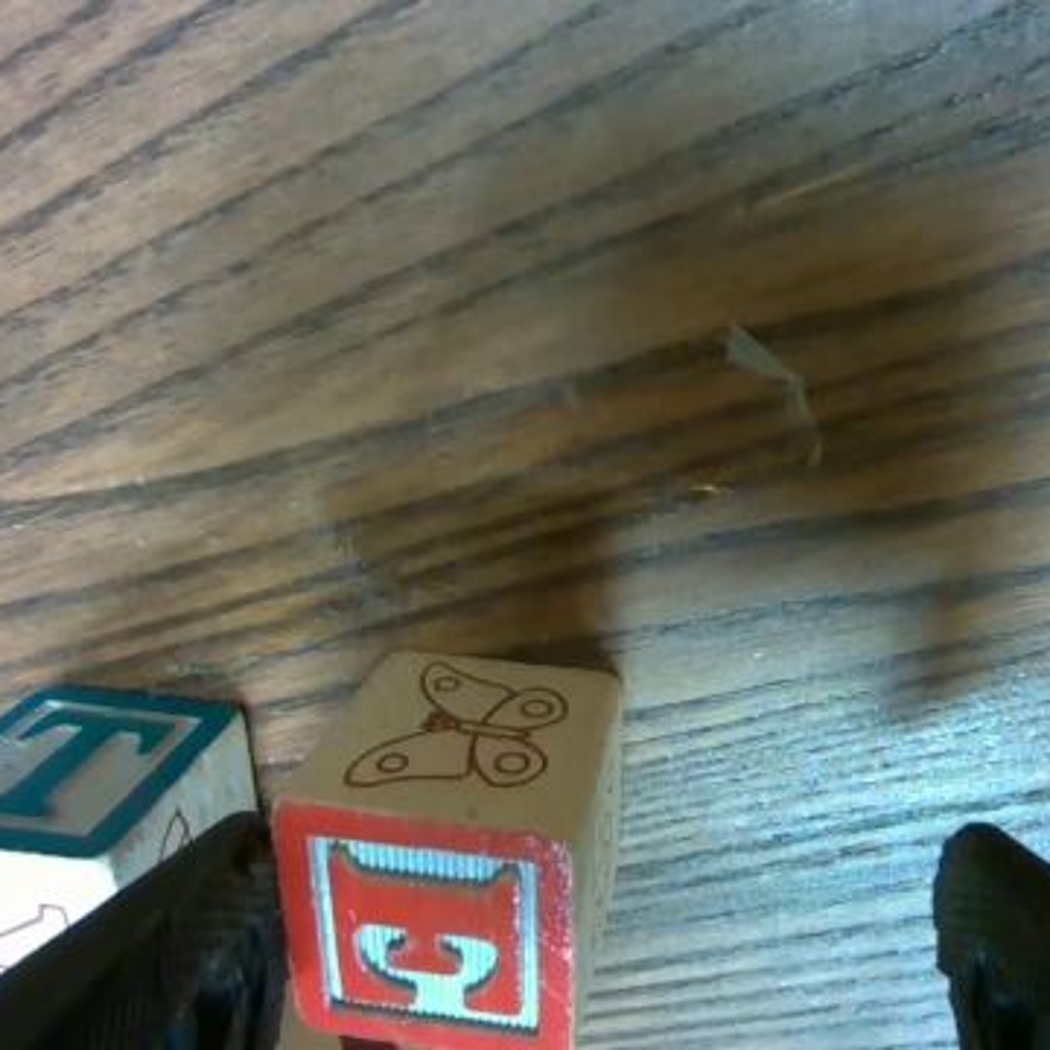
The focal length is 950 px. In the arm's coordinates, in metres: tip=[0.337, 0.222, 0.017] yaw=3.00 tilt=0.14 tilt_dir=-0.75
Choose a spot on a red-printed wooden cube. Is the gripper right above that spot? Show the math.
Red-printed wooden cube: pixel (430, 891)
Where the gripper would land: (637, 836)
Offset right in the picture ≈ -0.018 m
Offset up in the picture ≈ 0.004 m
Picture right, in the arm's axes = (cos(yaw), sin(yaw)) = (cos(3.00), sin(3.00)) = (-0.990, 0.141)
Picture up, in the arm's axes = (-sin(yaw), cos(yaw)) = (-0.141, -0.990)
Move = offset right × picture right + offset up × picture up = -0.018 × (-0.990, 0.141) + 0.004 × (-0.141, -0.990) = (0.017, -0.006) m
New position = tip + move = (0.337, 0.222) + (0.017, -0.006) = (0.354, 0.216) m
Length of the move = √(0.017² + (-0.006)²) = 0.018 m
Lined up (within 0.02 m)? 0.018 < 0.02, so yes
